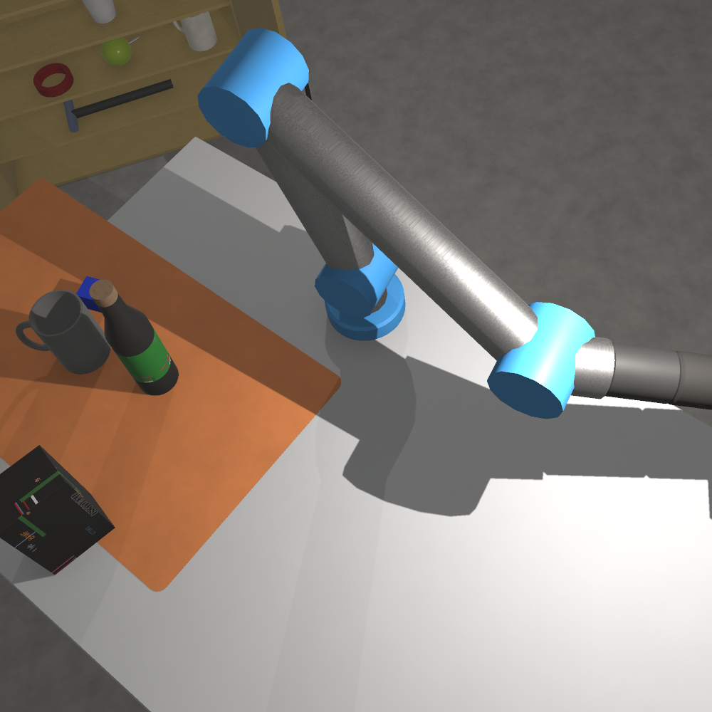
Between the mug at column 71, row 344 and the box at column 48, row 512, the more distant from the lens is the mug.
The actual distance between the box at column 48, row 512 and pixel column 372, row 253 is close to 0.5 m.
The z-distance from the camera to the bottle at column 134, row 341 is 1.2 m.
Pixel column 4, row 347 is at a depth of 1.4 m.
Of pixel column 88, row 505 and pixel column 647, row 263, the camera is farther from pixel column 647, row 263.
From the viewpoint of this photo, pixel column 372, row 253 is 1.2 m away.
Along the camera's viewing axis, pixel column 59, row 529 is 1.1 m out.
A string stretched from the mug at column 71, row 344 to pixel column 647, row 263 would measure 1.5 m.
